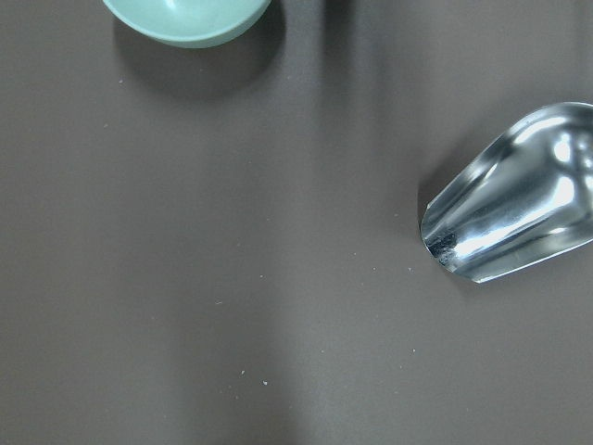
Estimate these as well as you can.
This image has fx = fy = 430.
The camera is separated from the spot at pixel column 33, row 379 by 338 mm.
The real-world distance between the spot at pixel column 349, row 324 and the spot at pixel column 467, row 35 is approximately 242 mm.
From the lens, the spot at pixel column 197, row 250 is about 336 mm away.
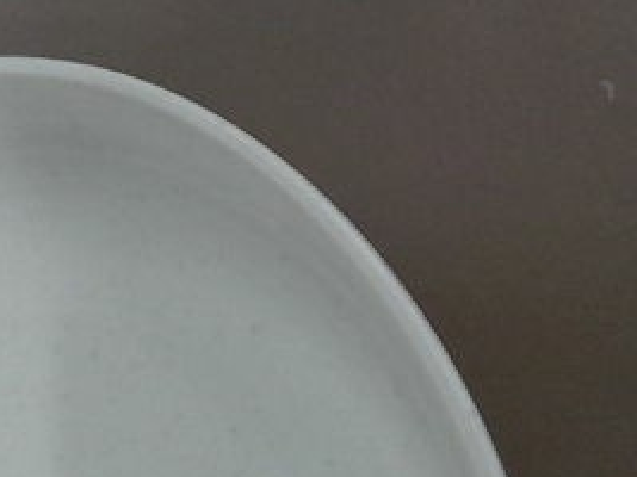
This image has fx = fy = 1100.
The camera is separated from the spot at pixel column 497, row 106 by 219 mm.
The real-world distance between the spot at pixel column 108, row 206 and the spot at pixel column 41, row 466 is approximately 50 mm.
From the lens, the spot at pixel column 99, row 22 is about 256 mm away.
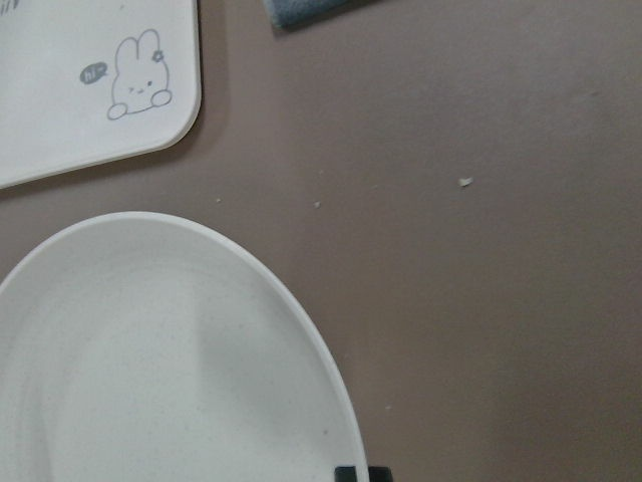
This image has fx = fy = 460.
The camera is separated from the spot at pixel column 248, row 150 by 304 mm.
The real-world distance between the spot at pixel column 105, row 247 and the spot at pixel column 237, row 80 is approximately 173 mm.
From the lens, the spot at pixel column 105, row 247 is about 182 mm away.
